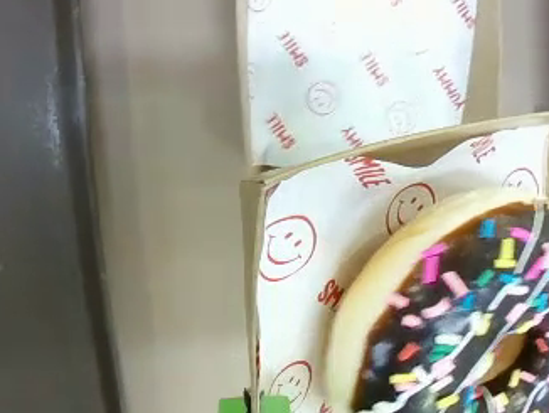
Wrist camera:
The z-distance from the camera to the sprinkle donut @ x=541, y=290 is 15.6 cm.
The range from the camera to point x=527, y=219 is 15.0 cm.
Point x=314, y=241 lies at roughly 14.7 cm from the camera.
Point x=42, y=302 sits 32.3 cm from the camera.
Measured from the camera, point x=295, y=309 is 15.2 cm away.
